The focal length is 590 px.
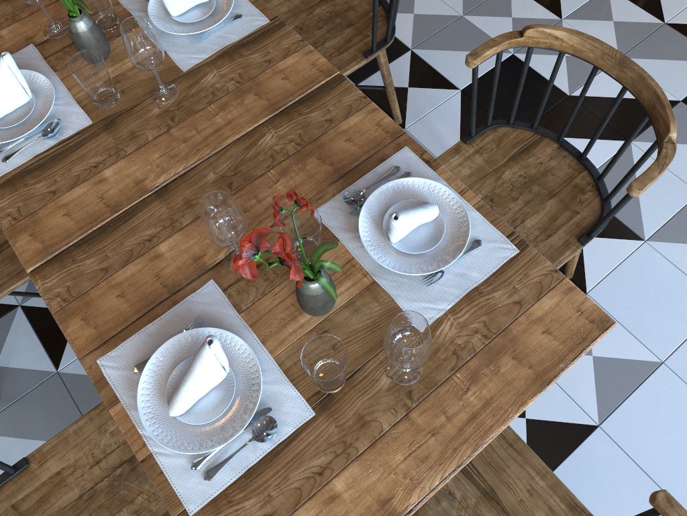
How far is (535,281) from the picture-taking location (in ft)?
3.89

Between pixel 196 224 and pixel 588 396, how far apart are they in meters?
1.30

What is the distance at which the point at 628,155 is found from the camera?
2.23 meters

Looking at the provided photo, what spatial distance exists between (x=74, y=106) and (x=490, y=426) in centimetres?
120

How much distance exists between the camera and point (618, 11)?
2.58m

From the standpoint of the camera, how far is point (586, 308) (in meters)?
1.16

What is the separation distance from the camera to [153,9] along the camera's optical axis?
5.25 ft

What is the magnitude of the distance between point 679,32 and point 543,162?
137 cm

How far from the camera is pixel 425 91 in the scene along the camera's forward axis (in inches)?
95.3

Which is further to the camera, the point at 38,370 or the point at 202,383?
the point at 38,370

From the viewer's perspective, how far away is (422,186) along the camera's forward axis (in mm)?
1294

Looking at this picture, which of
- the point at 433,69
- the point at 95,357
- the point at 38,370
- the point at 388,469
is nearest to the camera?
the point at 388,469

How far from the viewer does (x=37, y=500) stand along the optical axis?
4.30ft

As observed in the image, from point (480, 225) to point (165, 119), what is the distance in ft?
2.57

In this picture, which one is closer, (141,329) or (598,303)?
(141,329)

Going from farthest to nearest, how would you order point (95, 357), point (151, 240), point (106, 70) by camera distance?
1. point (106, 70)
2. point (151, 240)
3. point (95, 357)

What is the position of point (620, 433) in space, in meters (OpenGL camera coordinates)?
(0.82, -0.60, -1.76)

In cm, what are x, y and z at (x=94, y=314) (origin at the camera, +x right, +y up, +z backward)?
(-50, -17, -120)

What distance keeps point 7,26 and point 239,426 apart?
129 cm

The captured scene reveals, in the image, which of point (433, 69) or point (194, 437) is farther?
point (433, 69)

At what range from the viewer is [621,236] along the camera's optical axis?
207cm

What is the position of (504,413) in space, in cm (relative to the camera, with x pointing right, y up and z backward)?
(29, -32, -107)

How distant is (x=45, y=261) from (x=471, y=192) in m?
0.93
